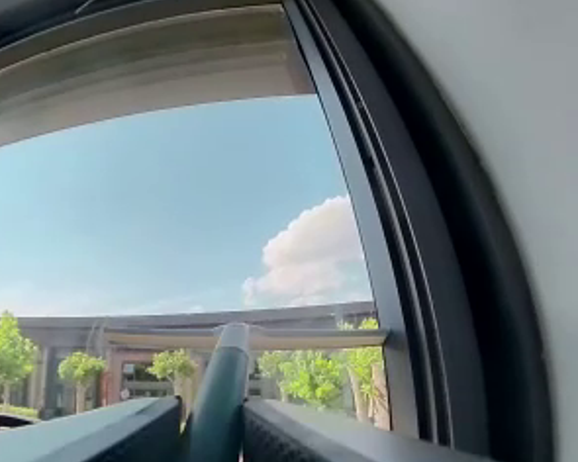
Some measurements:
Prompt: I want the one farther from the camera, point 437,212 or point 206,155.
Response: point 206,155

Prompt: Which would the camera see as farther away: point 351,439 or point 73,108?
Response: point 73,108

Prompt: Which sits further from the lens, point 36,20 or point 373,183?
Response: point 36,20

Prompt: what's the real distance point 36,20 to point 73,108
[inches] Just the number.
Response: 7.8

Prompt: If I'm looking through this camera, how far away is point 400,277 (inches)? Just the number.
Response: 9.1

